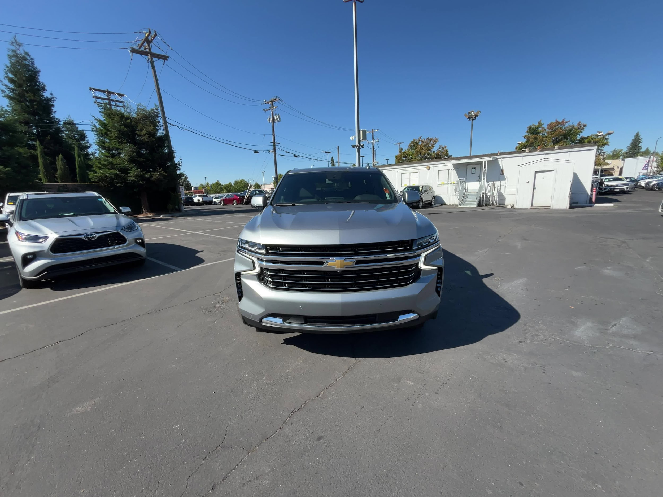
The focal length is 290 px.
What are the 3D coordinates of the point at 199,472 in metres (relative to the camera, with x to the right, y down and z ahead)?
(-0.78, 1.32, 1.69)

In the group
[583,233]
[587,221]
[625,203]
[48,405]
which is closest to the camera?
[48,405]

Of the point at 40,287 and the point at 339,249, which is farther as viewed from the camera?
the point at 40,287

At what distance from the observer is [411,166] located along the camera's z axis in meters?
24.9

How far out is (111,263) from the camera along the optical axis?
5188 mm

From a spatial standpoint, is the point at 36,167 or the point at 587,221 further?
the point at 36,167

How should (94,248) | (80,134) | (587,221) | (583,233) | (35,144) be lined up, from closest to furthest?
(94,248) → (583,233) → (587,221) → (35,144) → (80,134)

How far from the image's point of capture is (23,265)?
4.61 meters

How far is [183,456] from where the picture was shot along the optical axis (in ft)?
5.88

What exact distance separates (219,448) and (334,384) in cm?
94

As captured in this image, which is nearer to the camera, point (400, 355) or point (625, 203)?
point (400, 355)

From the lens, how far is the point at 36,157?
29.8 metres

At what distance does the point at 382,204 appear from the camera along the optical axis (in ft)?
11.2

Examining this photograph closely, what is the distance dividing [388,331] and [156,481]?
2188mm

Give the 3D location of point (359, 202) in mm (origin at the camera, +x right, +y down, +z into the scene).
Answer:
(342, -561, 3514)

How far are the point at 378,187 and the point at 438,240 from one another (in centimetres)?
140

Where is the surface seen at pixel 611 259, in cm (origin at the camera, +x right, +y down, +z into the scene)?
(576, 22, 591)

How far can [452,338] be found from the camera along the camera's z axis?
304 cm

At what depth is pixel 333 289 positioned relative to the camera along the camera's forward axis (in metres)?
2.42

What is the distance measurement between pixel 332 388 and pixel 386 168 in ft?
84.8

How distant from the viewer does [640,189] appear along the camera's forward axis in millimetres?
32688

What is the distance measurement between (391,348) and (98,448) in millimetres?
2342

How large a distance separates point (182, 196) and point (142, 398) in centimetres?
2933
